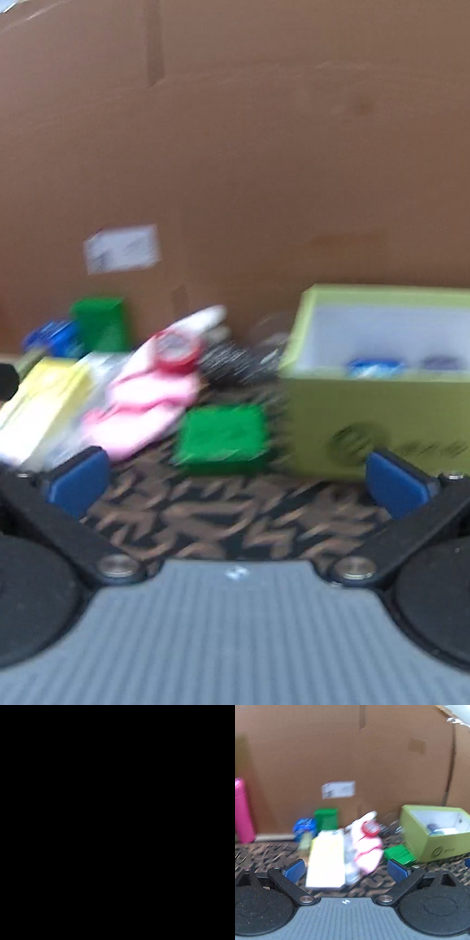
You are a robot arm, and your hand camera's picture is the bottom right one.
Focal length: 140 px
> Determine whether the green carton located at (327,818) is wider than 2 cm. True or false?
true
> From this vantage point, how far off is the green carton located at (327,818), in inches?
Depth: 14.4 in.
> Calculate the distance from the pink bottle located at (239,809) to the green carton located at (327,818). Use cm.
~25.3 cm
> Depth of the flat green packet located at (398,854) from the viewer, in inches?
Depth: 11.7 in.
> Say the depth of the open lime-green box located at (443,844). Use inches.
Looks like 9.9 in.
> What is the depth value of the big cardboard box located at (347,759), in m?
Estimated at 0.308 m.
